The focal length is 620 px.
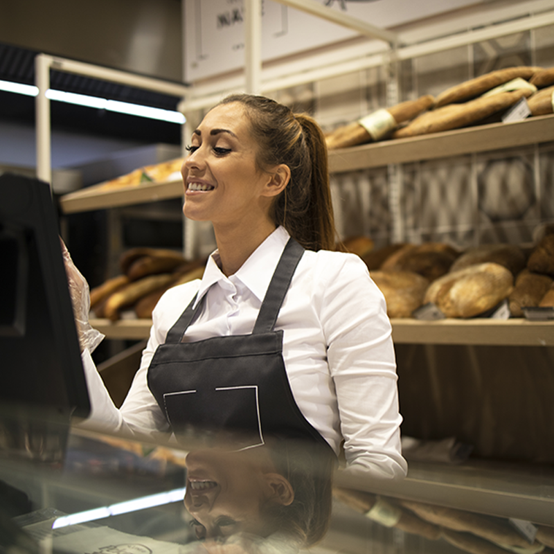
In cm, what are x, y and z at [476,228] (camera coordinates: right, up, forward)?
(66, 16, 205)

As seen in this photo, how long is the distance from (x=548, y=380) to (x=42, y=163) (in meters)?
1.97

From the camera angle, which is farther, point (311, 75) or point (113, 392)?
point (311, 75)

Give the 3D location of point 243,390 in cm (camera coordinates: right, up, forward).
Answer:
(-5, -18, 97)

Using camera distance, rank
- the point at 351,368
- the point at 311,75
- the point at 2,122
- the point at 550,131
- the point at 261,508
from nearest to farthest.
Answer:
1. the point at 261,508
2. the point at 351,368
3. the point at 550,131
4. the point at 311,75
5. the point at 2,122

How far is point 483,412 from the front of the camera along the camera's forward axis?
198 cm

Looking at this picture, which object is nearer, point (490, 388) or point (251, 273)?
point (251, 273)

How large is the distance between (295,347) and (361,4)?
1769mm

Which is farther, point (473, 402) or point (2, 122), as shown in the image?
point (2, 122)

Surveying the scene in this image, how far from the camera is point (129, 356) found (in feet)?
6.09

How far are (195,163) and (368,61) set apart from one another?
4.63 ft

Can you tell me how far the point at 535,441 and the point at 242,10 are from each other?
2096mm

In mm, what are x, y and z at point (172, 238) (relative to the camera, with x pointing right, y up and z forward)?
(-579, 212, 3412)

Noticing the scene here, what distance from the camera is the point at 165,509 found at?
0.40 meters

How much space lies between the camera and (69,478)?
0.46m

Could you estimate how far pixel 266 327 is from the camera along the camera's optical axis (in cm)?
100

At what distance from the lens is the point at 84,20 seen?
9.30 ft

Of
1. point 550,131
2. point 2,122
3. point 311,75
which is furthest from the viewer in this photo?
point 2,122

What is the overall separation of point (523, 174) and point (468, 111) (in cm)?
48

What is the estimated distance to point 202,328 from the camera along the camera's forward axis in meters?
1.04

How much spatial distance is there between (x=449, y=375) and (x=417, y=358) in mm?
125

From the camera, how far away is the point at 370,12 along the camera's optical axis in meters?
2.28

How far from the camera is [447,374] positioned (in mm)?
2062
